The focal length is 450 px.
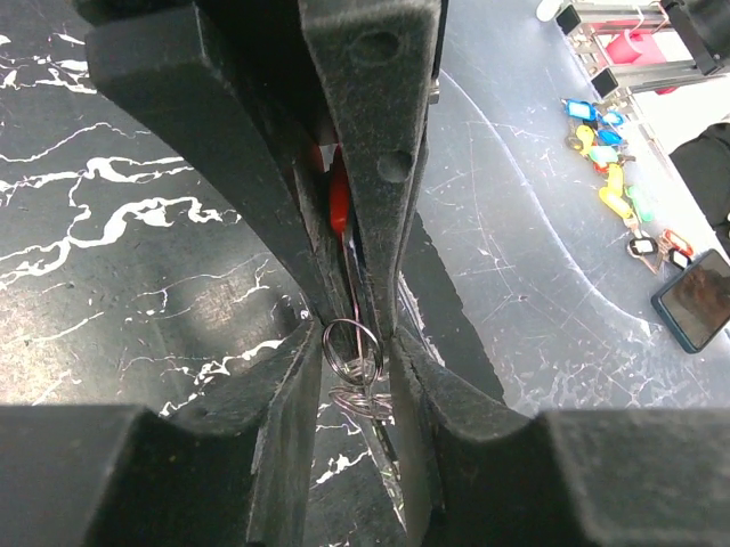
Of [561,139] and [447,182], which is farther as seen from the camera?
[561,139]

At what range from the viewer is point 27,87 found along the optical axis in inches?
12.16

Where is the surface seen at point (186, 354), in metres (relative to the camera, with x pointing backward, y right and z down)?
(-0.294, -0.112, 0.052)

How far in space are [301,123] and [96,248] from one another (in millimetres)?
228

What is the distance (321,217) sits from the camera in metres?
0.13

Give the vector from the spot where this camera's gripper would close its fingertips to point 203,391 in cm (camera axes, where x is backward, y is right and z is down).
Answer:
(-14.2, -9.8, 5.6)

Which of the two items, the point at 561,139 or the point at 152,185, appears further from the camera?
the point at 561,139

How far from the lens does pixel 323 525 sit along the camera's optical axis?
294 millimetres

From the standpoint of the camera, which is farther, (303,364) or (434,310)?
(434,310)

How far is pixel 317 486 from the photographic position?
30.0 centimetres

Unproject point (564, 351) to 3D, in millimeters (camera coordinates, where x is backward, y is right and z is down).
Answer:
(-435, 203, 73)

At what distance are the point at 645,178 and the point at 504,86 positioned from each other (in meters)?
0.24

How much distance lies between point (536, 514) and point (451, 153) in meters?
0.46

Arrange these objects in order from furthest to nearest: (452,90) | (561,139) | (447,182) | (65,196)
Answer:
(561,139)
(452,90)
(447,182)
(65,196)

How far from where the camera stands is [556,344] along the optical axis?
434mm

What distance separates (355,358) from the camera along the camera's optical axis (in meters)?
0.16

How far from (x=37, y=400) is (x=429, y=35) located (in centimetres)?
28.9

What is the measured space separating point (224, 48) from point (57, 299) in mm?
259

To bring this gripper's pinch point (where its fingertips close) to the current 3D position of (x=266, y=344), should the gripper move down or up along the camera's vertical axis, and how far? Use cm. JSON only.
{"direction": "down", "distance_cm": 2.9}

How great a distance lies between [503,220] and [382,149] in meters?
0.39

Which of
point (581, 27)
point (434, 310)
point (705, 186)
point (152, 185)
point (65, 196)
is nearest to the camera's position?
point (65, 196)

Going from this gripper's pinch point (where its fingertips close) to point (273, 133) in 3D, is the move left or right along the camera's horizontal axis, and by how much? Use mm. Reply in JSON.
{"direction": "left", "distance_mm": 17}

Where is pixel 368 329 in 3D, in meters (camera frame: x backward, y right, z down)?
(-0.148, 0.004, 0.018)

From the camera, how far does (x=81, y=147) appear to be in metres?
0.31

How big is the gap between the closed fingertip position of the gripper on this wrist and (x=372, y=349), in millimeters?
10

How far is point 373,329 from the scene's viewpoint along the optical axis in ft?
0.48

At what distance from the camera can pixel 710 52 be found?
713 mm
